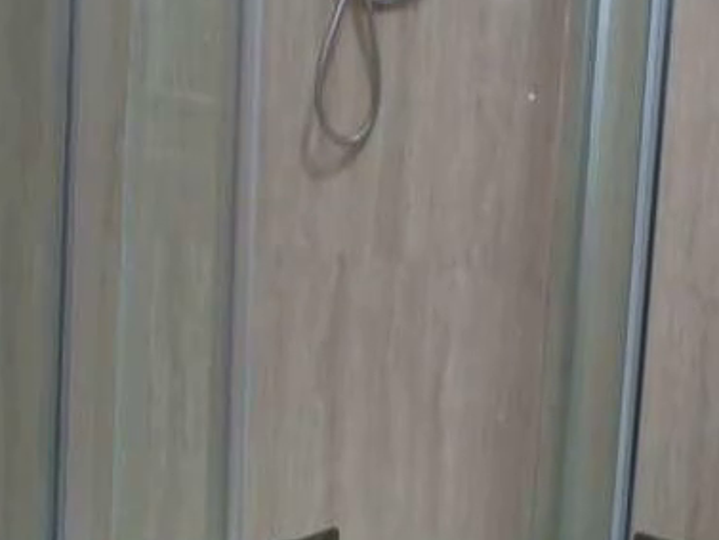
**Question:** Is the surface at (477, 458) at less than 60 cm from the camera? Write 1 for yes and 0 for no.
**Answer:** 0

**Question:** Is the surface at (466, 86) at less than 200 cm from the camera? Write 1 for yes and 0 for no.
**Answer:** 1

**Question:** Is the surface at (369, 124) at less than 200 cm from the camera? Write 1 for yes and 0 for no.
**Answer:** 1

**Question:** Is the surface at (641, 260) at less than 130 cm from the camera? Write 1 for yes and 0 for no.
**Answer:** 1

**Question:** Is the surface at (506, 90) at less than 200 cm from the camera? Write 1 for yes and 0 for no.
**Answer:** 1

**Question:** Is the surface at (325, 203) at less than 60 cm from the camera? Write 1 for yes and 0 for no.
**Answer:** 0

